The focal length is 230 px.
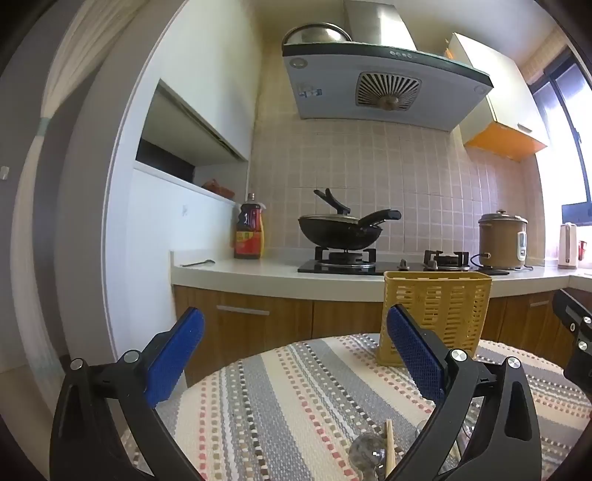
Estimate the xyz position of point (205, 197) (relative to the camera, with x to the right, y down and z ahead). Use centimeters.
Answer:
(-31.7, -16.9, 75.0)

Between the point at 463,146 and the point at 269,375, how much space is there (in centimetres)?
145.0

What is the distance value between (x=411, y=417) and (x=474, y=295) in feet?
0.661

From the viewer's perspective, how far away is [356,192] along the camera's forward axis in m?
1.079

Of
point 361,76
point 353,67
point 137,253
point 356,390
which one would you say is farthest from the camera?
point 361,76

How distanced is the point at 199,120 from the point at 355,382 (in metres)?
0.865

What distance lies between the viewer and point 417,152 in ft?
3.367

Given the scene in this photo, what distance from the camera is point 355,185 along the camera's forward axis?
3.543 ft

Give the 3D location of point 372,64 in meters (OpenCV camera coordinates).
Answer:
(0.300, -0.703, 0.641)

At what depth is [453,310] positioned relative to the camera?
0.889 ft

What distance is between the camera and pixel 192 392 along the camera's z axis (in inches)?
9.15

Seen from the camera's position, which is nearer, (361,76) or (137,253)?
(137,253)

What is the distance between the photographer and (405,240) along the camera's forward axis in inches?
41.07

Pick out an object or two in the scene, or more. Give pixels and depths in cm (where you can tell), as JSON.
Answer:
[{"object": "yellow slotted utensil basket", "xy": [444, 307], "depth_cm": 27.6}, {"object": "wooden chopstick", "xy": [389, 451]}, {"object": "clear plastic spoon bowl", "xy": [365, 453]}]

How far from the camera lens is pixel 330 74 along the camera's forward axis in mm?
737

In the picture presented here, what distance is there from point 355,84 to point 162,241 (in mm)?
977

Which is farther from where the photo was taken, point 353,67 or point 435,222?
point 435,222

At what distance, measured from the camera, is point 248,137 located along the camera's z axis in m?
1.094
